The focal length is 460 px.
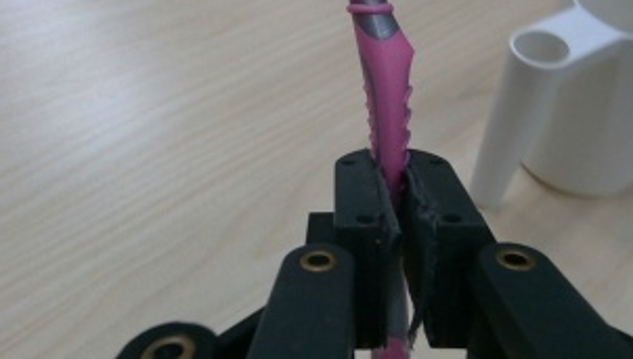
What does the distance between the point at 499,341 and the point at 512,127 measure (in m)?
0.133

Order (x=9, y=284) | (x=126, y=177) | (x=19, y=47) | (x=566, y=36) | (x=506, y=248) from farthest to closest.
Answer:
1. (x=19, y=47)
2. (x=126, y=177)
3. (x=9, y=284)
4. (x=566, y=36)
5. (x=506, y=248)

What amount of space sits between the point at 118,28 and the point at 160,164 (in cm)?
14.4

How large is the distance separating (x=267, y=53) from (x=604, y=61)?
213mm

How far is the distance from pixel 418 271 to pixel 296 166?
0.172 meters

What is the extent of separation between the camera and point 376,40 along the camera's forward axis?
3.47 inches

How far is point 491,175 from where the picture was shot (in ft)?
0.673

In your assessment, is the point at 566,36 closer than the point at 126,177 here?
Yes

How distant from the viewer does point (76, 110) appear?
0.945 ft

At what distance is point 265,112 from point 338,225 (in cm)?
21.1

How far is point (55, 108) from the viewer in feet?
0.954

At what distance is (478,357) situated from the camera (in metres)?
0.074

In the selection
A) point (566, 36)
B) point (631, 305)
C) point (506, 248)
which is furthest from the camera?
point (631, 305)

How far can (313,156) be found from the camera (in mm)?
256

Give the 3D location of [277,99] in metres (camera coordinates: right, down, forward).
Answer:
(-0.024, -0.050, 0.287)

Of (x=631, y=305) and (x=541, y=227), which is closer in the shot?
(x=631, y=305)

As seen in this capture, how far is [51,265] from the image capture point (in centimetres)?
22.4

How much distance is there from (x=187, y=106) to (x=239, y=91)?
0.033 m

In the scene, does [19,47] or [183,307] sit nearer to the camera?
[183,307]

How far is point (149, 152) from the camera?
26.4cm

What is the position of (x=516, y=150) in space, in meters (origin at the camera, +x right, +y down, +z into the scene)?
(0.085, -0.012, 0.187)

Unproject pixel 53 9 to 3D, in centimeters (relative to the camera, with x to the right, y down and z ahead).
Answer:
(-20.2, -13.1, 35.8)

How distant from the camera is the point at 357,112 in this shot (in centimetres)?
27.7
